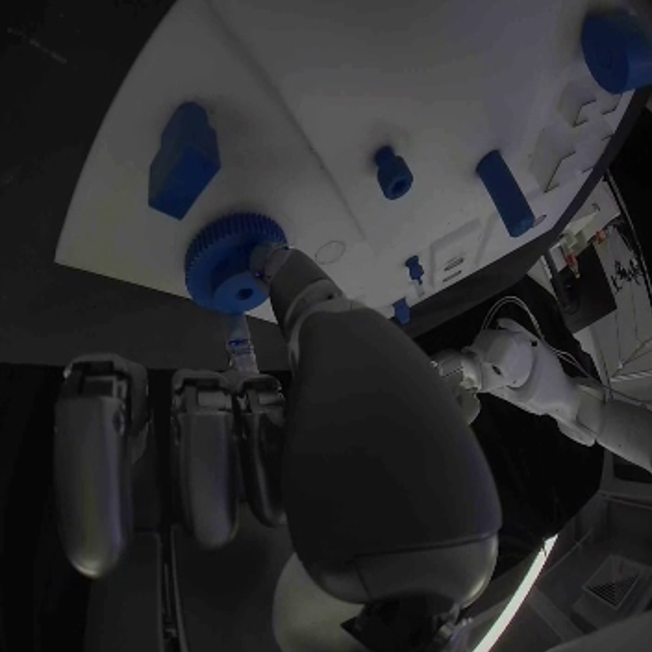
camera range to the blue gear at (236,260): 4.5 in.
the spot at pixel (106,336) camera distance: 5.7 in.
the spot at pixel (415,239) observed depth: 7.8 in.
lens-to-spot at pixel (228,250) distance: 4.4 in.
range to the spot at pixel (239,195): 4.0 in.
